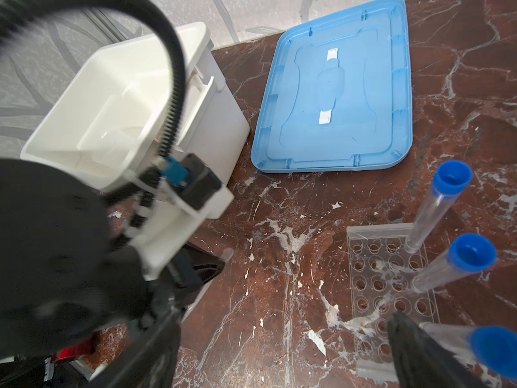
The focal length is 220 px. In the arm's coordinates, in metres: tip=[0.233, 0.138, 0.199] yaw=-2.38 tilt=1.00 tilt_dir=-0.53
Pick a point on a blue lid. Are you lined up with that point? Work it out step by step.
Blue lid: at (335, 120)
Where the gripper would land if it went straight down: (343, 316)
Offset right in the image ≈ 0.023 m (as if seen from straight overhead; perspective puts the point's pixel left of the landing spot)
Offset up in the image ≈ 0.264 m
Image right, in the arm's axes = (cos(yaw), sin(yaw)) = (cos(-2.38), sin(-2.38)) = (-0.724, -0.690)
Image up, in the arm's axes = (-sin(yaw), cos(yaw)) = (0.690, -0.724)
Move = offset right × image right + offset up × image up = 0.023 × (-0.724, -0.690) + 0.264 × (0.690, -0.724) = (0.166, -0.207) m
Goal = tip + move = (0.233, 0.138) + (0.166, -0.207) = (0.399, -0.069) m
Length of the move = √(0.166² + (-0.207)²) = 0.265 m
Lined up (within 0.02 m)? 0.265 ≥ 0.02, so no
